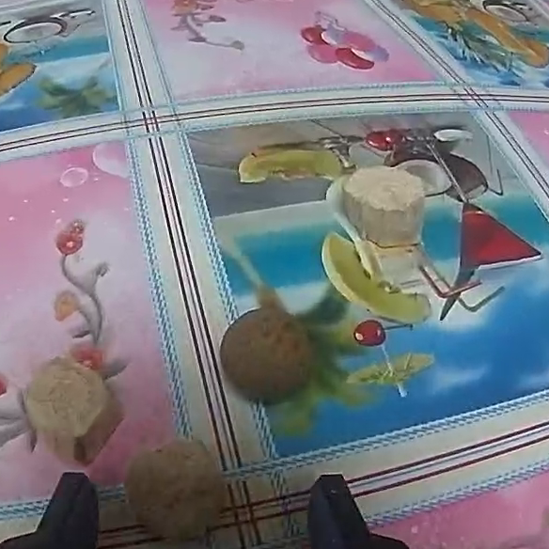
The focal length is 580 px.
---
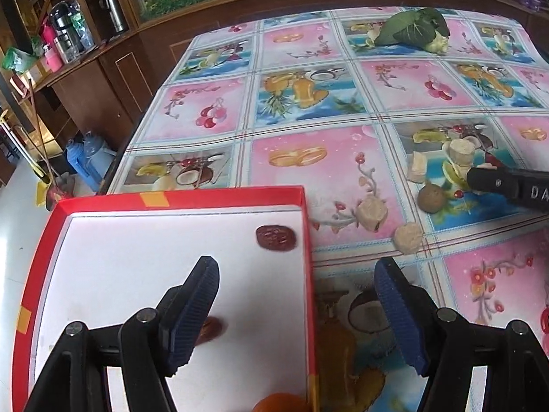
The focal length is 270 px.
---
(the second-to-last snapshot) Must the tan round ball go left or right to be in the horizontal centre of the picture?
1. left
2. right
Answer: 2.
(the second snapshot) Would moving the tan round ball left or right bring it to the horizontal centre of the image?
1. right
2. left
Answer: 2.
